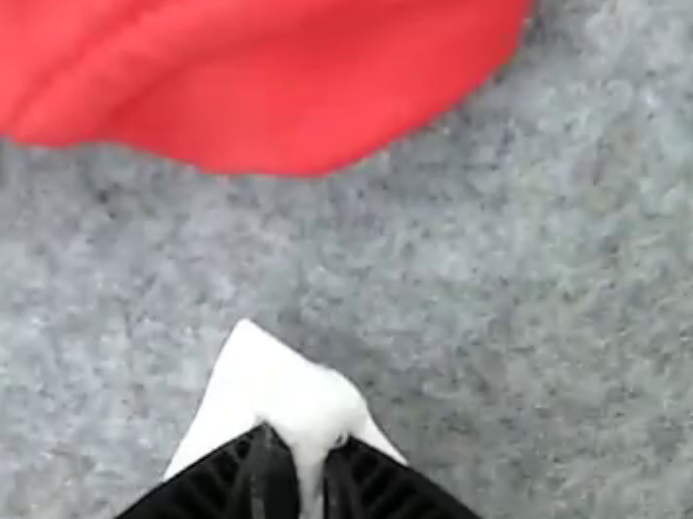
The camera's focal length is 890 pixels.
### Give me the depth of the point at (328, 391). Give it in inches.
approx. 4.7in

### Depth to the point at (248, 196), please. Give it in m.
approx. 0.115m

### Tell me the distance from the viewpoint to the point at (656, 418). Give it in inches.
approx. 5.0in

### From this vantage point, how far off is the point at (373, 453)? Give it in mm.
approx. 116mm

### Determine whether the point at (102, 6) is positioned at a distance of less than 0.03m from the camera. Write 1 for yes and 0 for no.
0

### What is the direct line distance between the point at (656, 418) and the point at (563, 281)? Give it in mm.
approx. 25mm

